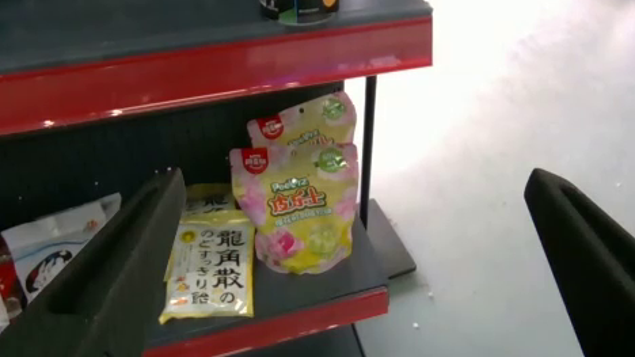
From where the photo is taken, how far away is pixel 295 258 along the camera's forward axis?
668 millimetres

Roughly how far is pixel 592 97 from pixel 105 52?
2.215m

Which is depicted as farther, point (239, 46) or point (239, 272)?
point (239, 272)

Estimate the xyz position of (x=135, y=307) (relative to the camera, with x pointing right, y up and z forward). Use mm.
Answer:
(-37, -26, 89)

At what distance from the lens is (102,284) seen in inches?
3.20

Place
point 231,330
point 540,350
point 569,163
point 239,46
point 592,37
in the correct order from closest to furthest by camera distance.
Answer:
point 239,46
point 231,330
point 540,350
point 569,163
point 592,37

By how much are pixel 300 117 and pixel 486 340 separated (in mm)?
924

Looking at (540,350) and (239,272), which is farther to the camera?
(540,350)

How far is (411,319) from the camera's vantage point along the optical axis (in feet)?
4.112

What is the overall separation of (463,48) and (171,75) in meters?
2.200

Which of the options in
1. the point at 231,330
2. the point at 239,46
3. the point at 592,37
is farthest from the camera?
the point at 592,37

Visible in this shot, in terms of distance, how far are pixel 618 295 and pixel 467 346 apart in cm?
125.7

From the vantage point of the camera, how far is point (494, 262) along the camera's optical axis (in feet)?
4.582

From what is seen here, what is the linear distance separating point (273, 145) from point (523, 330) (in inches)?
39.78

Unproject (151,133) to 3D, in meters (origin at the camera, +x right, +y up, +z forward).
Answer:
(-0.289, 0.077, 0.777)

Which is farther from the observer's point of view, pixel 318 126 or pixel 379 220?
pixel 379 220

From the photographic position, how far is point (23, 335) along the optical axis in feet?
0.225

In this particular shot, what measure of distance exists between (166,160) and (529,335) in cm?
107.7

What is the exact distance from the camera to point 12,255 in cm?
65.0

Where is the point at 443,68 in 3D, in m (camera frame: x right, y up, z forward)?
(0.600, 0.525, 2.154)

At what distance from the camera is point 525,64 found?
218.5 cm

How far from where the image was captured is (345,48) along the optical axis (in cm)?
36.3

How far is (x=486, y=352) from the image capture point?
1191mm
